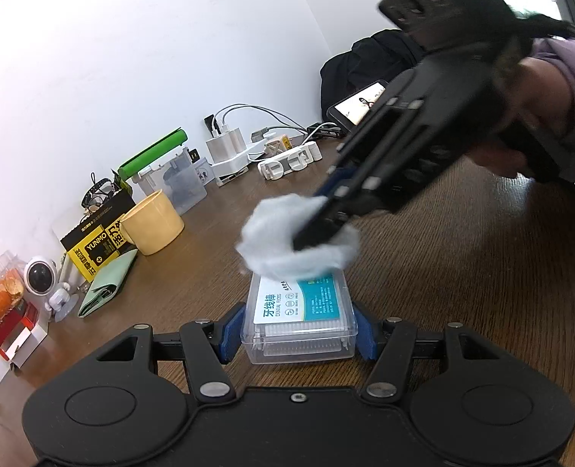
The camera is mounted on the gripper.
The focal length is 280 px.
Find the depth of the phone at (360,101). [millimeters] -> around 418 mm
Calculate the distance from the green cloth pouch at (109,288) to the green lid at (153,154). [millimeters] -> around 276 mm
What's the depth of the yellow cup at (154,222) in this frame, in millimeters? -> around 433 mm
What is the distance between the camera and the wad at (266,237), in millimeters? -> around 172 mm
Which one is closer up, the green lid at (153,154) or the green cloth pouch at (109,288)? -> the green cloth pouch
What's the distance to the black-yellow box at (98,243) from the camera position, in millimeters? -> around 517 mm
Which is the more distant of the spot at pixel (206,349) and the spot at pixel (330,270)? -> the spot at pixel (330,270)
